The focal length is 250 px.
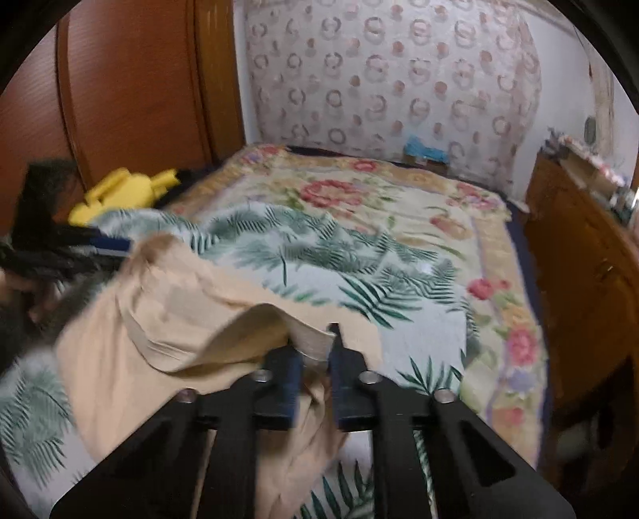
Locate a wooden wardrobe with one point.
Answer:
[132, 80]

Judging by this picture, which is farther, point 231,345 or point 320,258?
point 320,258

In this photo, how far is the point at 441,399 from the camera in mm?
63

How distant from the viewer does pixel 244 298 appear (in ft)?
0.577

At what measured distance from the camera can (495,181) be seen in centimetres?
136.8

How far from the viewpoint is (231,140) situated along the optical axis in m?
1.832

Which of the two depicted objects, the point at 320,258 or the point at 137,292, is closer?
the point at 137,292

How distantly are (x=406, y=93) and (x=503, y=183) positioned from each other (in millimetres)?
970

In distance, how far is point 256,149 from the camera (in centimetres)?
126.6

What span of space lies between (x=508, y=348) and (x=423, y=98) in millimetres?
1643

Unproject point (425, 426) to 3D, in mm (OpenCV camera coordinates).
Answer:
(37, 53, 62)

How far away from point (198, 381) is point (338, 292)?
134mm

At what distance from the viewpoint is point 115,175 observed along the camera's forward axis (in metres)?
0.648

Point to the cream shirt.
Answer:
[168, 319]

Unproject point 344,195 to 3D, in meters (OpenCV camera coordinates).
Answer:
(0.125, -0.264, 0.918)

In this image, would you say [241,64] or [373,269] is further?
[241,64]

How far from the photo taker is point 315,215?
802 millimetres

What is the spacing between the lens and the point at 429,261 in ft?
2.024

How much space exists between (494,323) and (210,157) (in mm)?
1465
